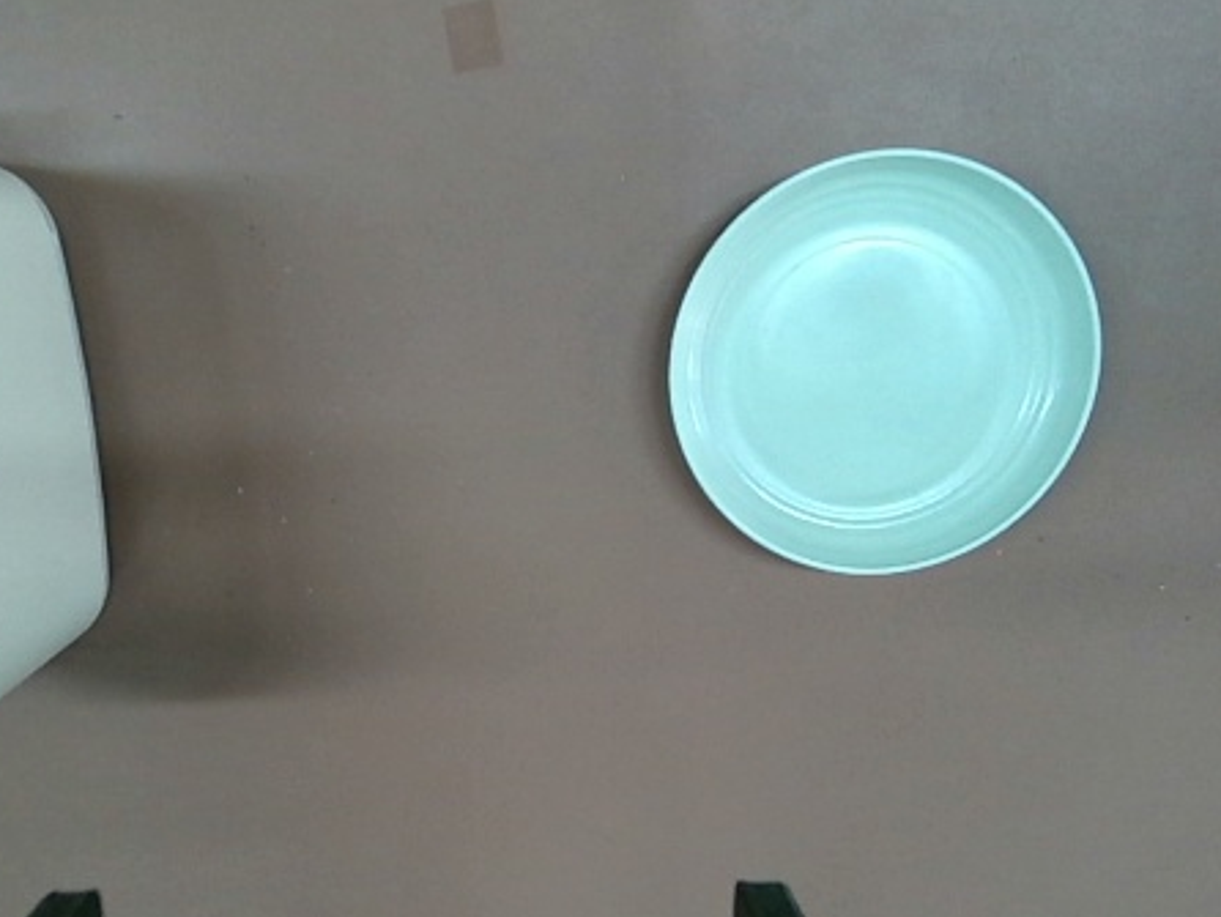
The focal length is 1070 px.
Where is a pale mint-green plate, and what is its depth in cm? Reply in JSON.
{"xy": [882, 376], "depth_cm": 51.3}
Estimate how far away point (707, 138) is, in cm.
49.8
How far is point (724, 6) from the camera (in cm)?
48.5
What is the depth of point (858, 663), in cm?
55.5
